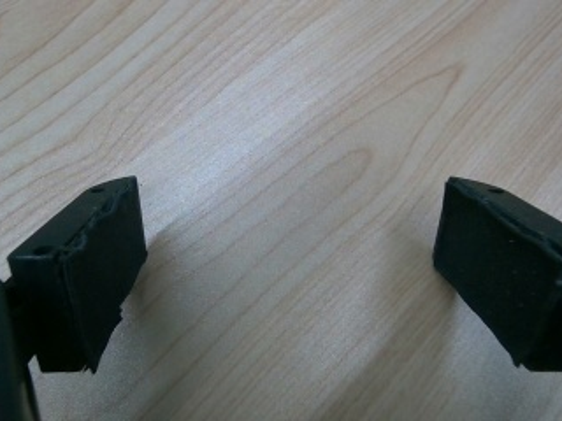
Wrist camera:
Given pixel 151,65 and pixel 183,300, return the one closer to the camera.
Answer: pixel 183,300
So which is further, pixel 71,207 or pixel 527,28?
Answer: pixel 527,28
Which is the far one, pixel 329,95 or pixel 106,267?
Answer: pixel 329,95
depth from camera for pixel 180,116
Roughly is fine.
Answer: 120 mm
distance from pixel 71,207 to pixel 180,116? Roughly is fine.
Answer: 55 mm
